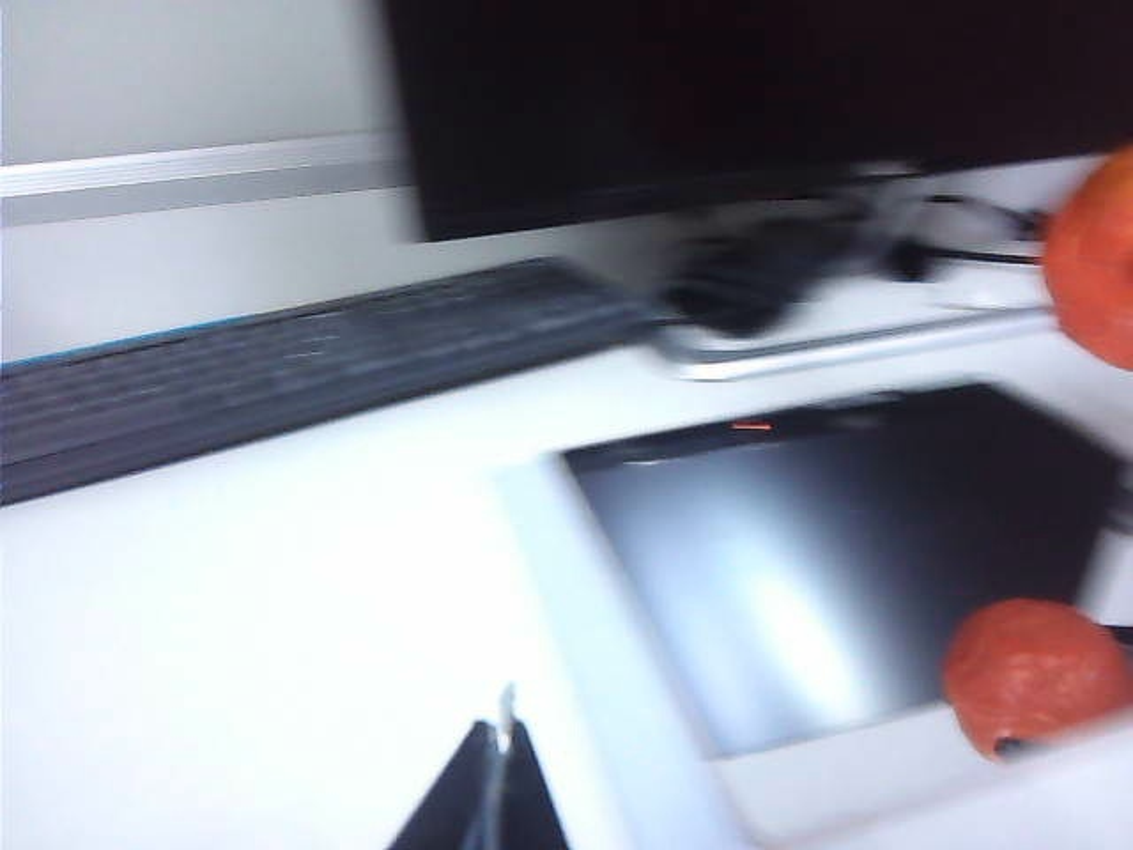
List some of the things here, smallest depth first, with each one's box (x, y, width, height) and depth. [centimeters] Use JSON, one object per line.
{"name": "red round fruit", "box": [944, 599, 189, 157], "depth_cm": 23.2}
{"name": "red round fruit", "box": [1043, 147, 90, 221], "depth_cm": 24.7}
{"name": "black tablet", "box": [566, 384, 555, 372], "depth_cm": 28.4}
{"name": "black keyboard", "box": [0, 259, 655, 246], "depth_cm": 37.0}
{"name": "black monitor", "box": [386, 0, 747, 239], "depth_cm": 38.5}
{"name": "black cable", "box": [922, 193, 126, 46], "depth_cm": 65.2}

